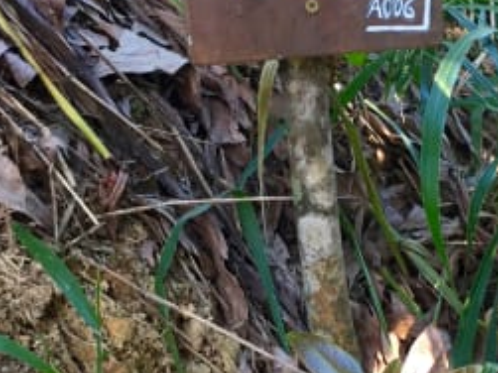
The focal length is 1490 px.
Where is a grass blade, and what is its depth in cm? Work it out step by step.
Pixel: (437, 131)
Edge pixels: (439, 258), (467, 32)
Apparent size = √((467 − 439)² + (258 − 32)²) = 228 px
Physical size ≈ 14.6 cm
Depth = focal length × physical size / apparent size = 1490 × 14.6 / 228 = 95.4 cm
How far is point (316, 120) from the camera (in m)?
0.92
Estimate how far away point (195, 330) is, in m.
1.00
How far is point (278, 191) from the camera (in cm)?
111.1
